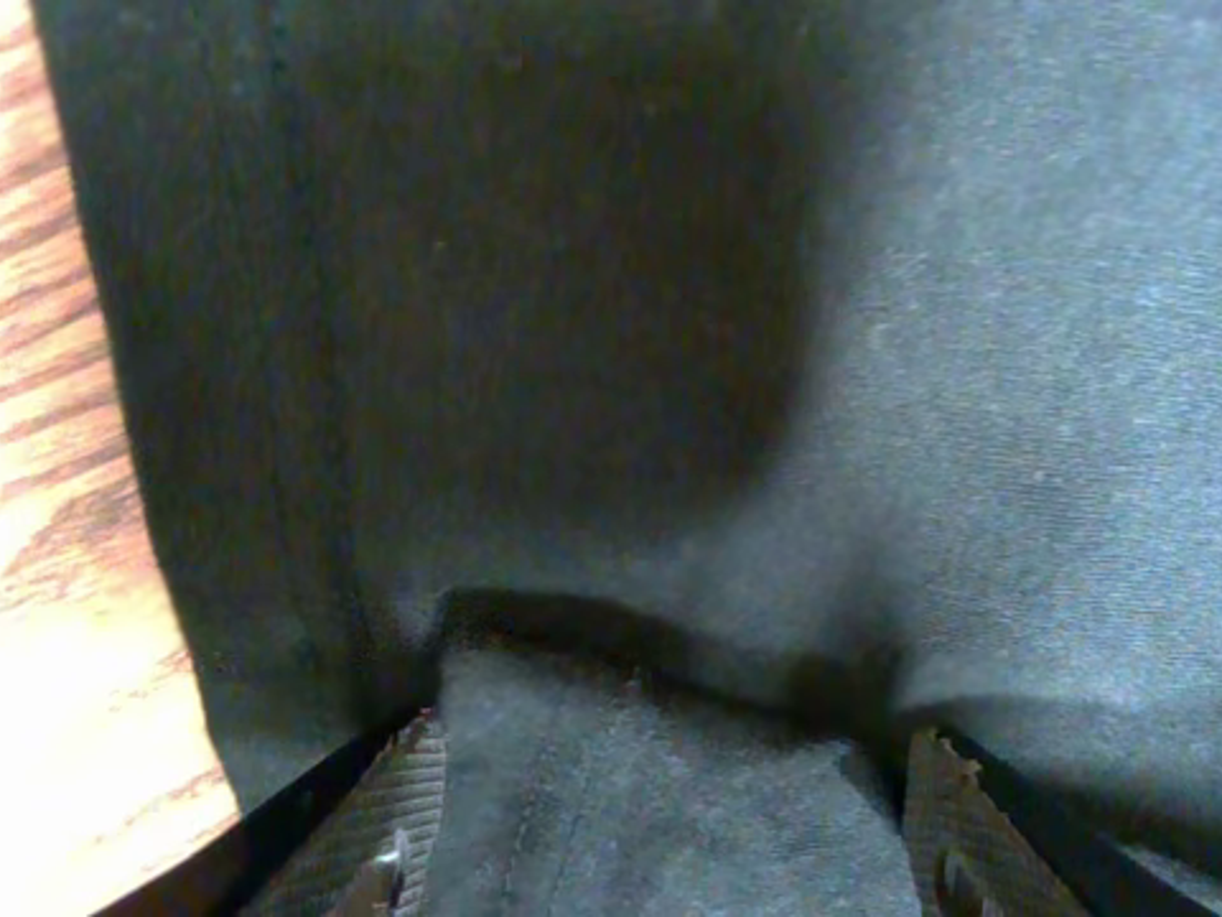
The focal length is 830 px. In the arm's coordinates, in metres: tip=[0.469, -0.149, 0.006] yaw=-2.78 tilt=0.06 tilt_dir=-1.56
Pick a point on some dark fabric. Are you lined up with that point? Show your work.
Dark fabric: pixel (899, 332)
Going straight down, the gripper lands at: (671, 702)
Error right in the picture: about 0.023 m
Error up in the picture: about 0.048 m
Picture right, in the arm's axes = (cos(yaw), sin(yaw)) = (cos(-2.78), sin(-2.78)) = (-0.935, -0.354)
Picture up, in the arm's axes = (-sin(yaw), cos(yaw)) = (0.354, -0.935)
Move = error right * picture right + error up * picture up = 0.023 * (-0.935, -0.354) + 0.048 * (0.354, -0.935) = (-0.005, -0.053) m
Target = tip + move = (0.469, -0.149) + (-0.005, -0.053) = (0.464, -0.202) m
Length of the move = sqrt((-0.005)^2 + (-0.053)^2) = 0.053 m
Lined up (within 0.02 m)? 0.053 >= 0.02, so no
